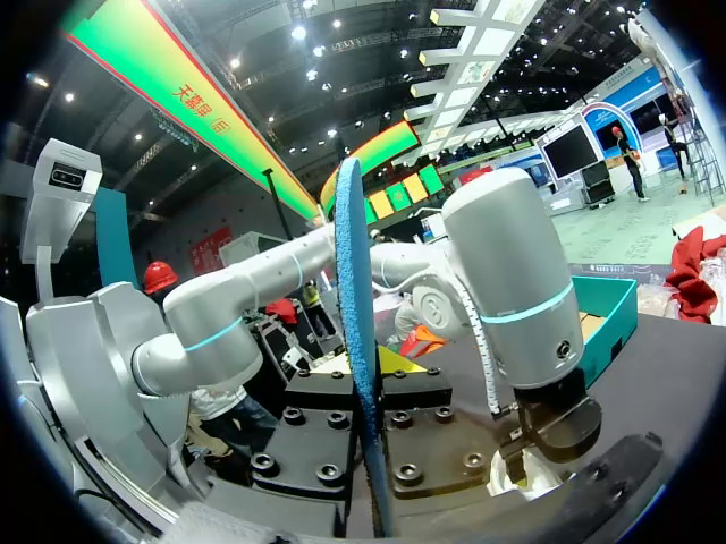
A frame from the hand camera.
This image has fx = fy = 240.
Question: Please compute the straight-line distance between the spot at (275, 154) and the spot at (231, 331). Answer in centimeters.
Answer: 683 cm.

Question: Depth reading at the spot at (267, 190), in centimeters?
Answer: 743 cm.

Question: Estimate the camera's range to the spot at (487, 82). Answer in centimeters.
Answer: 532 cm.

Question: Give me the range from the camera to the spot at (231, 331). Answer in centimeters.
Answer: 33 cm.

